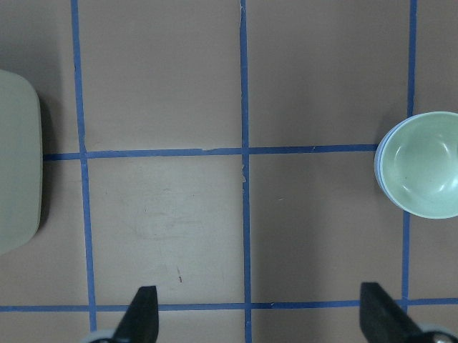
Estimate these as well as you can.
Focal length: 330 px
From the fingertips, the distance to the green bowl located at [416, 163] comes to 16.6 in.
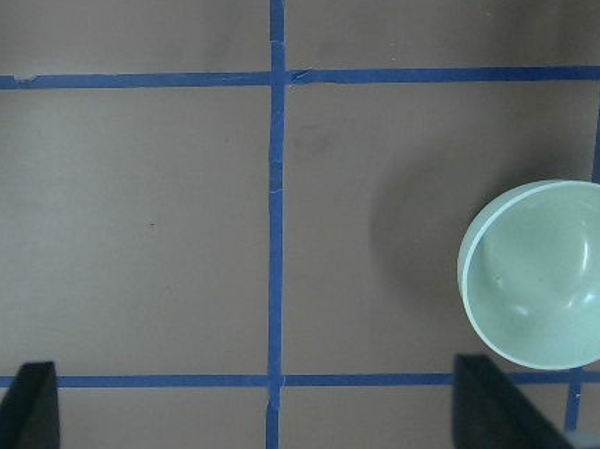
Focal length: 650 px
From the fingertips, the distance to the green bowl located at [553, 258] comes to 16.2 in.
